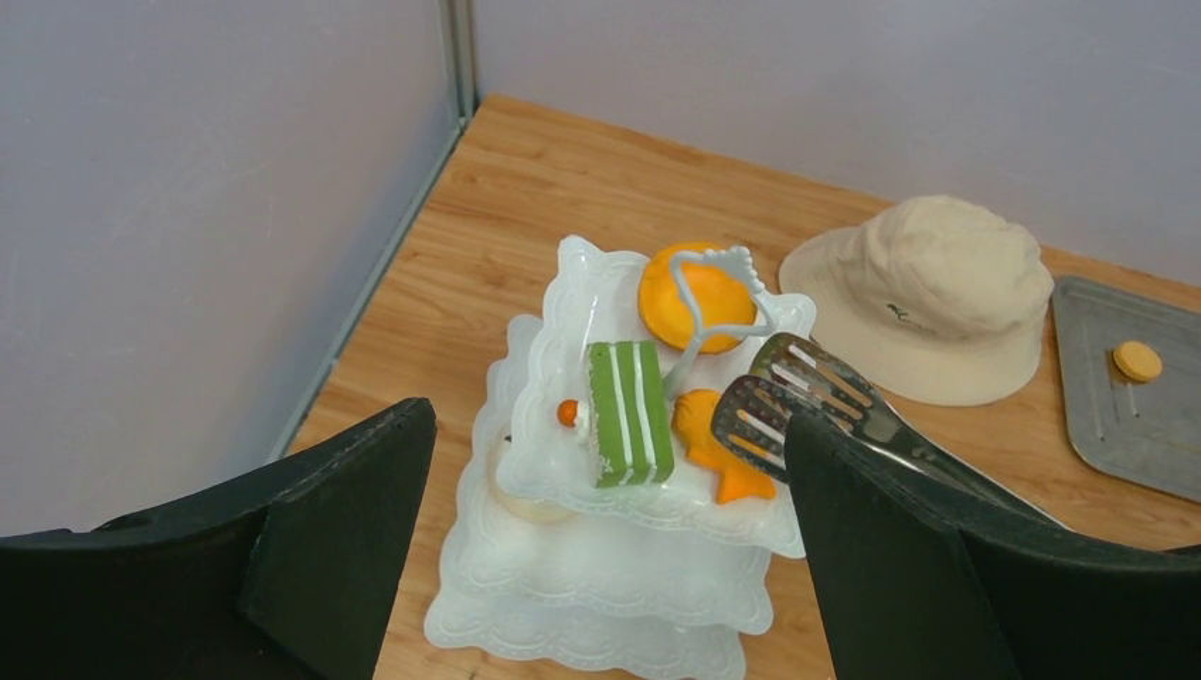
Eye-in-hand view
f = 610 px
Q1. Give an estimate of the overall length of the green striped pastry located at (632,431). Reply in plain English.
A1. Tip to tip, the green striped pastry located at (632,431) measures about 2.6 inches.

Q2. What gripper opening do I need for the green striped pastry located at (632,431)? Reply in plain English.
A2. A grasp on the green striped pastry located at (632,431) requires a jaw opening of about 1.4 inches.

Q3. What's the z-distance of the orange round pastry located at (723,298) from the camera? Reply in plain English.
A3. From the look of it, the orange round pastry located at (723,298) is 12.1 inches from the camera.

Q4. What's the camera depth reading for the green striped pastry located at (632,431)? Reply in plain English.
A4. In this image, the depth of the green striped pastry located at (632,431) is roughly 10.6 inches.

